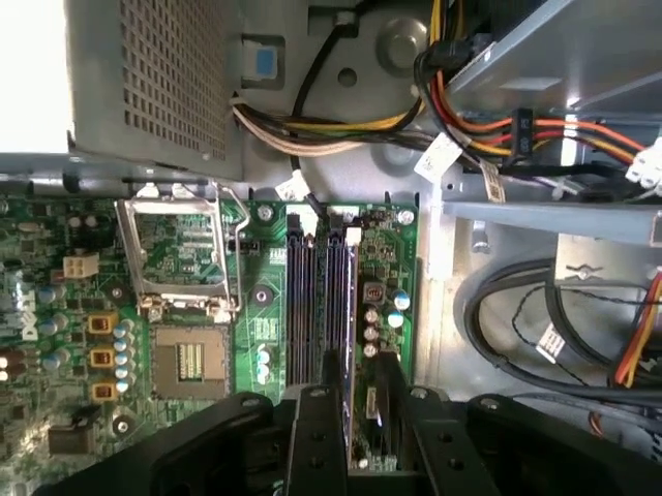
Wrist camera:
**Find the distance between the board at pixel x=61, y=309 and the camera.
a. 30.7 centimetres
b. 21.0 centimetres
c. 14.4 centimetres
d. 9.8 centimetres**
b

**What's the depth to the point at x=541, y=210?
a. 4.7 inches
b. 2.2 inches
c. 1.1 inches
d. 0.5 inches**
a

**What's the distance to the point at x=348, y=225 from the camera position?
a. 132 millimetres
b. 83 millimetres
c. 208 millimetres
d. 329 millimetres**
c

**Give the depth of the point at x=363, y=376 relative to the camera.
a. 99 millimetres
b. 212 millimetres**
b

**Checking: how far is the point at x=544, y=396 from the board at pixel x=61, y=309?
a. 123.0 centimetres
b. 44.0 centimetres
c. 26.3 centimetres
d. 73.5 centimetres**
c

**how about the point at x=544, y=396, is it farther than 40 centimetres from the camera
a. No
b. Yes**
a

